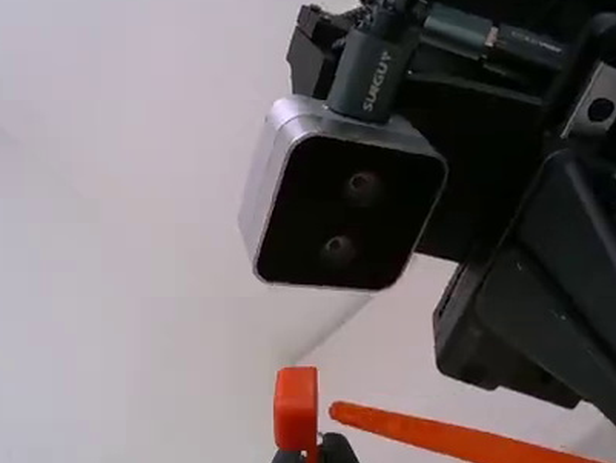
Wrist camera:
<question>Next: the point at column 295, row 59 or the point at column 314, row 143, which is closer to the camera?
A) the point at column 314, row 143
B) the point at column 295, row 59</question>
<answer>A</answer>
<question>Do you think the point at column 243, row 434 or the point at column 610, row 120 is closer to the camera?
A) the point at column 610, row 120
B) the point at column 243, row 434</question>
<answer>A</answer>
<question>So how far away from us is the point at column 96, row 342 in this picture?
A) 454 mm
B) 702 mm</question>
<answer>B</answer>
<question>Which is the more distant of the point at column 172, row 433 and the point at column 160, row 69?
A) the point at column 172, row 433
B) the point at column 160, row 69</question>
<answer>B</answer>
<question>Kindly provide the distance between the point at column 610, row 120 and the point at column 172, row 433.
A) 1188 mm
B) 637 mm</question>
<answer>B</answer>
